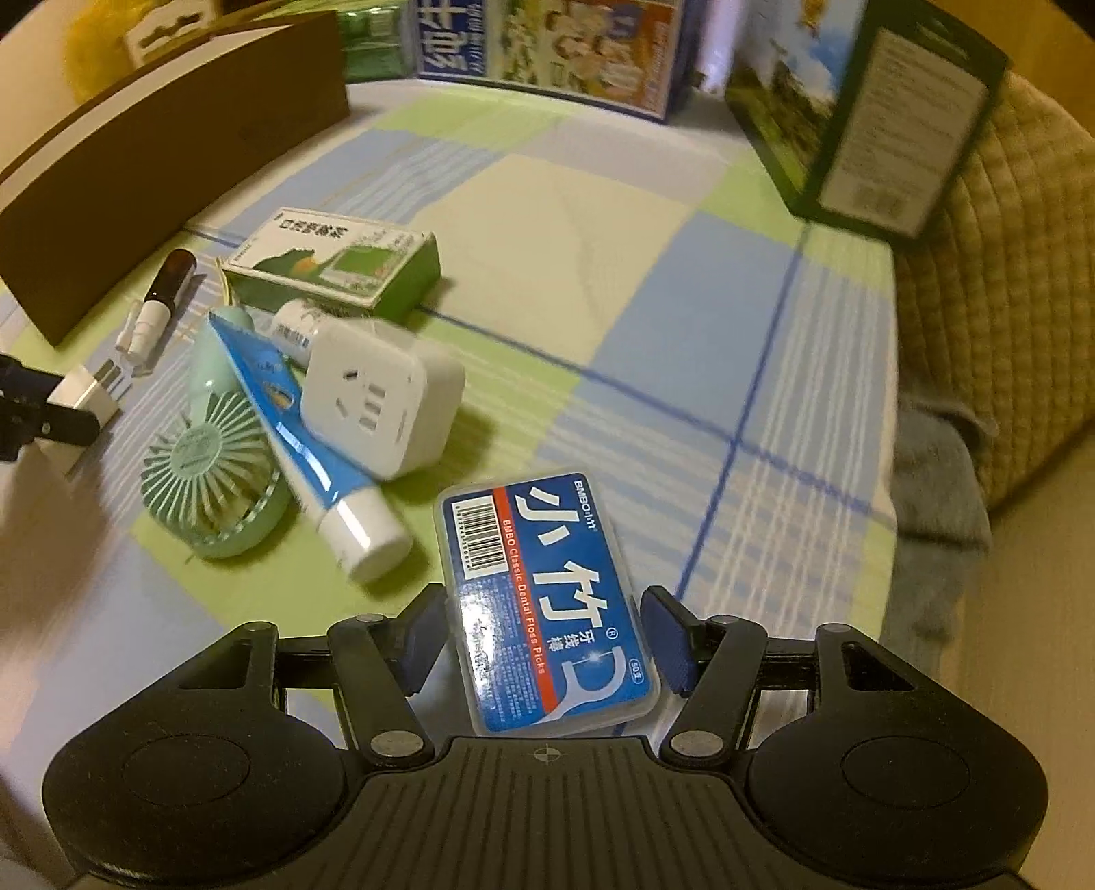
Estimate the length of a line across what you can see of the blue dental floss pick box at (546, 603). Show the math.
Real size ≈ 4.6 cm
Endpoints: (454, 623), (630, 586)
Size in the image = √((630 - 454)² + (623 - 586)²) = 180 px
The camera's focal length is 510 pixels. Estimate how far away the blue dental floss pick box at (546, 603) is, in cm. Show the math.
Depth = focal length · real size / size in the image = 510 · 4.6 / 180 = 13.0 cm
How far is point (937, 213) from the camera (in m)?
0.271
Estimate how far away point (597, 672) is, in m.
0.118
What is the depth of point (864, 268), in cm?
29.0
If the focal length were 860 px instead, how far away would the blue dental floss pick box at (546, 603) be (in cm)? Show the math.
Depth = focal length · real size / size in the image = 860 · 4.6 / 180 = 22.0 cm
